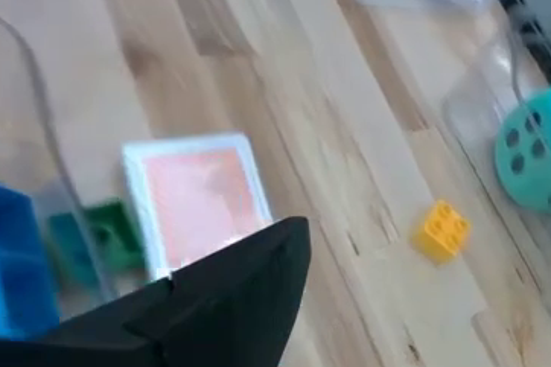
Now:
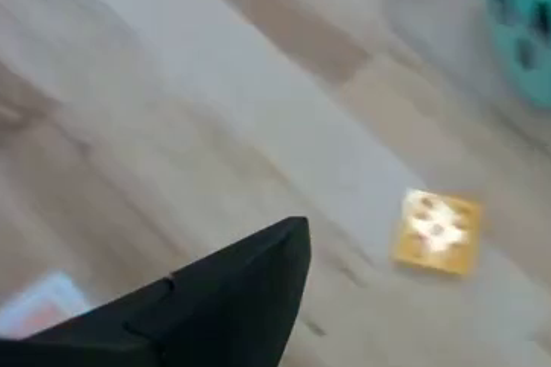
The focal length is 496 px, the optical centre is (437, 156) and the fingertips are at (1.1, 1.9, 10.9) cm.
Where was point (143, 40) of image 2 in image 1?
[314, 50]
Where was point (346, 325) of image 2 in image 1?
[373, 257]
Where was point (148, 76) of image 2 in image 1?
[310, 69]
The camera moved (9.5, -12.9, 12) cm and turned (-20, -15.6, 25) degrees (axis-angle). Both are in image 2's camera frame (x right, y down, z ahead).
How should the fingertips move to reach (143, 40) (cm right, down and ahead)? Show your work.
Match in image 1: (314, 50)
Lens distortion: small
Corrected for the turn = (314, 50) rotated by (20, 15.6, -25) degrees = (366, -98)
Disparity in x = 366 - 143 = 223 px
Pixels from centre = 366 - 437 = -71 px
Depth = (focal length × move right - pixels from centre × move ahead) / disparity = (496 × 9.5 - (-71) × 12) / 223 = (4712 - (-852)) / 223 = 5564 / 223 = 25.0 cm
Right of the camera ≈ -15.0 cm
Down from the camera ≈ -5.9 cm
Offset = (right, down, depth) - fingertips = (-15.0, -5.9, 25.0) - (1.1, 1.9, 10.9) = (-16.1, -7.8, 14.1) cm
Is that point where the fingertips would close? no
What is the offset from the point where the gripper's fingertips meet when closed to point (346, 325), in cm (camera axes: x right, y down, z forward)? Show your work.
Match in image 1: (373, 257)
Lens distortion: small
Corrected for the turn = (373, 257) rotated by (20, 15.6, -25) degrees = (517, 74)
Disparity in y = 74 - 325 = -251 px
Pixels from centre = 74 - 156 = -82 px
Depth = (focal length × move down - pixels from centre × move ahead) / disparity = (496 × (-12.9) - (-82) × 12) / (-251) = (-6398.4 - (-984)) / (-251) = -5414.4 / (-251) = 21.6 cm
Right of the camera = (x - centre x) × depth / focal length = (346 - 437) × 21.6 / 496 = -4.0 cm
Down from the camera = (y - centre y) × depth / focal length = (325 - 156) × 21.6 / 496 = 7.4 cm
Offset = (right, down, depth) - fingertips = (-4.0, 7.4, 21.6) - (1.1, 1.9, 10.9) = (-5.1, 5.5, 10.7) cm
Is that point where the fingertips would close? no
